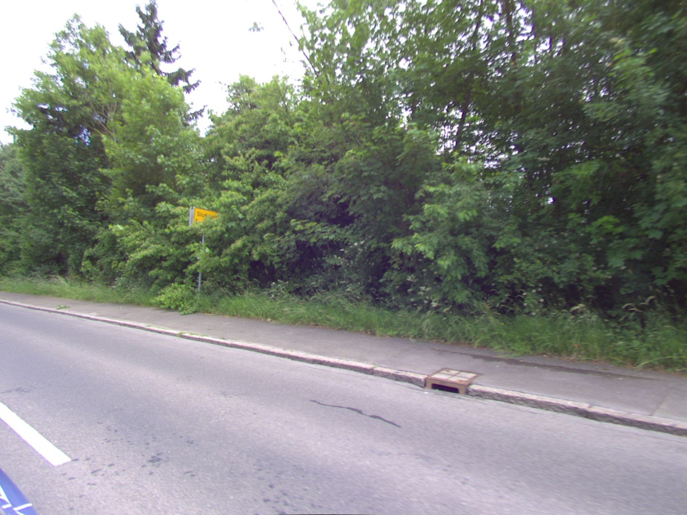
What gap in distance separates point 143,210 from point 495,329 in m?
12.3

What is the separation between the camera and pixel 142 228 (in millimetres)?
14002

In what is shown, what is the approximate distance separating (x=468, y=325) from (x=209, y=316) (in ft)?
22.9

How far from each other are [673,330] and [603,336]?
0.80 metres

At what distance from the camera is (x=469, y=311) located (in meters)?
8.46

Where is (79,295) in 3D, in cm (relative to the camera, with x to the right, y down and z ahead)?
(-1111, 156, 1764)

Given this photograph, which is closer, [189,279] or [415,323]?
[415,323]

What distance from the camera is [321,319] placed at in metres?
8.95

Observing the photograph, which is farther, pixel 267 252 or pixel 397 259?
pixel 267 252

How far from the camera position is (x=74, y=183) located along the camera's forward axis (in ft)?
64.3

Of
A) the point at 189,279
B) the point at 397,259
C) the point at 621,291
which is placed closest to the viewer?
the point at 621,291

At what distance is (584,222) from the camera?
740 cm

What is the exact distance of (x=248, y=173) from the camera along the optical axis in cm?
1271

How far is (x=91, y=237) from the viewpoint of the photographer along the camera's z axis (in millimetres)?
18718

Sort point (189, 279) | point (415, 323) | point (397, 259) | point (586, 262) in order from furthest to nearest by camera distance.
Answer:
point (189, 279) → point (397, 259) → point (415, 323) → point (586, 262)

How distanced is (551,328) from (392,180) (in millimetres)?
4073

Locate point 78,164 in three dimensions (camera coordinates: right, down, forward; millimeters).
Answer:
(-11761, -4009, 18584)

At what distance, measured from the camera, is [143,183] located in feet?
54.9

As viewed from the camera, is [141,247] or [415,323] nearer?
[415,323]

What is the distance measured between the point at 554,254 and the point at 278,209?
6.53m

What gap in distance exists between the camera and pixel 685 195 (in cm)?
607

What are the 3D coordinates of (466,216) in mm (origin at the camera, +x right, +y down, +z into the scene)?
(1934, -628, 6792)

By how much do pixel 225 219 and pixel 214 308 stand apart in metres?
2.40
